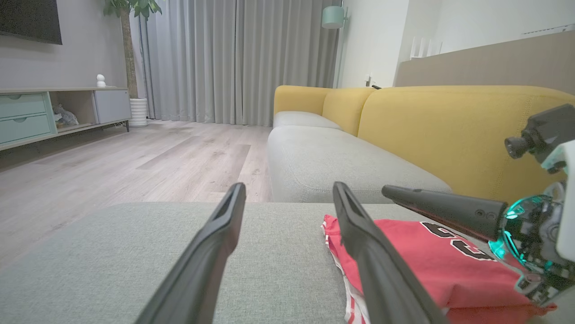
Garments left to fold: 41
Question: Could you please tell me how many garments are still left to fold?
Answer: 41 garments

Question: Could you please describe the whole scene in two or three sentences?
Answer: A living room with a pale wooden floor has a yellow and grey sofa on the right and a low cabinet on the left, with grey curtains and a potted plant at the back. In the foreground, dark gripper fingers are above a grey upholstered surface where a folded red garment lies. Part of another robotic gripper or arm reaches in from the right.

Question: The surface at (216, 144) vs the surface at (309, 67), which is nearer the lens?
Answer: The surface at (216, 144).

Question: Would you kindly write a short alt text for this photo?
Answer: Robot grippers near a folded red garment on a grey upholstered surface in a living room.

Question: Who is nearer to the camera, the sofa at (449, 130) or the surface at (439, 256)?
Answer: The surface at (439, 256).

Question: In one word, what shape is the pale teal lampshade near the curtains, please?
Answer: Cylindrical

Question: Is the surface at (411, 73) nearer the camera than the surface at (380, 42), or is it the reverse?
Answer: The surface at (411, 73).

